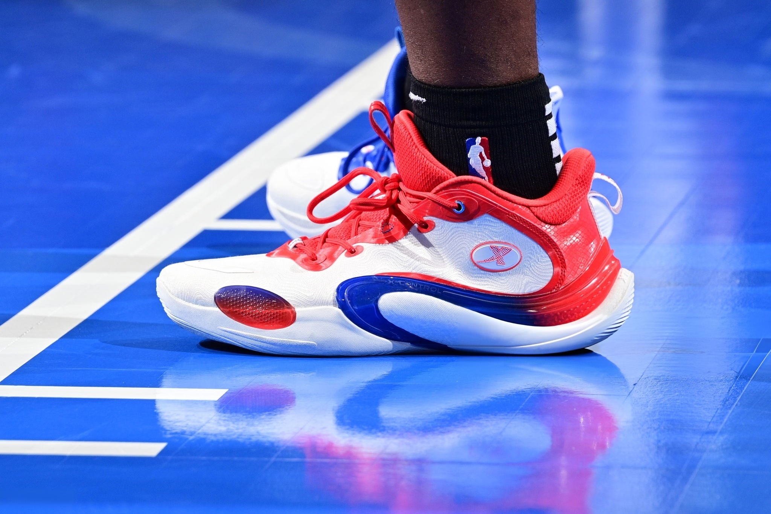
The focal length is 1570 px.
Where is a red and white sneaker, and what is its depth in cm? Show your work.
Pixel: (419, 268)
Edges: (161, 295), (612, 253)
Span in pixels = sqrt((612 - 161)^2 + (295 - 253)^2) = 453 px
True span ≈ 30.4 cm
Depth = focal length * true span / span in pixels = 1570 * 30.4 / 453 = 105.4 cm
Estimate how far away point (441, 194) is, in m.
1.040
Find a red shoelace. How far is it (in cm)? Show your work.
Pixel: (368, 202)
Edges: (294, 250), (401, 180)
Span in pixels = sqrt((401 - 294)^2 + (250 - 180)^2) = 128 px
True span ≈ 8.7 cm
Depth = focal length * true span / span in pixels = 1570 * 8.7 / 128 = 106.7 cm
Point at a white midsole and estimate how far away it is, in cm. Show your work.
Pixel: (412, 320)
Edges: (169, 316), (628, 316)
Span in pixels = 628 - 169 = 459 px
True span ≈ 30.8 cm
Depth = focal length * true span / span in pixels = 1570 * 30.8 / 459 = 105.4 cm
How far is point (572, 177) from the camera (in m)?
1.046
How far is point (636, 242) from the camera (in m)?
1.304
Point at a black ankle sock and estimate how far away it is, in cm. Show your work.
Pixel: (492, 133)
Edges: (409, 94), (561, 163)
Span in pixels = sqrt((561 - 409)^2 + (163 - 94)^2) = 167 px
True span ≈ 11.1 cm
Depth = focal length * true span / span in pixels = 1570 * 11.1 / 167 = 104.4 cm
